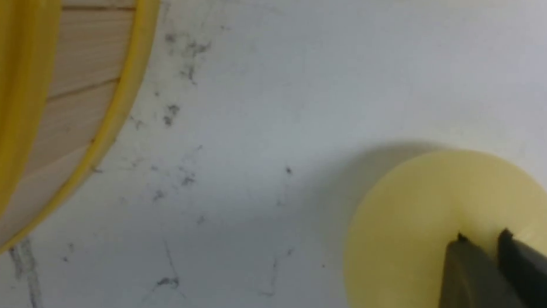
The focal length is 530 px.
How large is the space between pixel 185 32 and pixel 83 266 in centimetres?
7.9

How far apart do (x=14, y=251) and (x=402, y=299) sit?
0.393 ft

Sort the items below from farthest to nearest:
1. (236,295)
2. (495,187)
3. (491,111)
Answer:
(236,295), (491,111), (495,187)

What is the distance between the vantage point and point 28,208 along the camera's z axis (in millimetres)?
123

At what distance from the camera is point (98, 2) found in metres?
0.107

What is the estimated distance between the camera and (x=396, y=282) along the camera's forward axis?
0.119 m

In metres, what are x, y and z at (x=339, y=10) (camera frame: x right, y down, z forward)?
(0.017, -0.037, 0.138)

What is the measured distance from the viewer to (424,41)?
137 mm

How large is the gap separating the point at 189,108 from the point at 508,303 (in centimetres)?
9.5

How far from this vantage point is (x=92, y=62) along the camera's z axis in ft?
0.371

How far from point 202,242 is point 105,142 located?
0.134 ft

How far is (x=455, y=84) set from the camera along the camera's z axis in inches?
5.48

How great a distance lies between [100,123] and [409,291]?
8.6 centimetres

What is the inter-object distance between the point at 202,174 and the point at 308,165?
3.1 cm

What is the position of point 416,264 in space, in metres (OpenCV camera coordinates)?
(0.031, 0.024, 0.117)

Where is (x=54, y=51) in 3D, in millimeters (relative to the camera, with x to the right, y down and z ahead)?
(-38, -18, 93)

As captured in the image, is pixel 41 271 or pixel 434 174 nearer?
pixel 434 174

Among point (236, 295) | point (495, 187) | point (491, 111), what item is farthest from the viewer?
point (236, 295)

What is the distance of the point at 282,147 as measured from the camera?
14.9cm

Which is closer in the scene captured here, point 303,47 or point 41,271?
point 303,47

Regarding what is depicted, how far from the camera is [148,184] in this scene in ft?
0.512

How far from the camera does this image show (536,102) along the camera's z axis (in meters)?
0.138
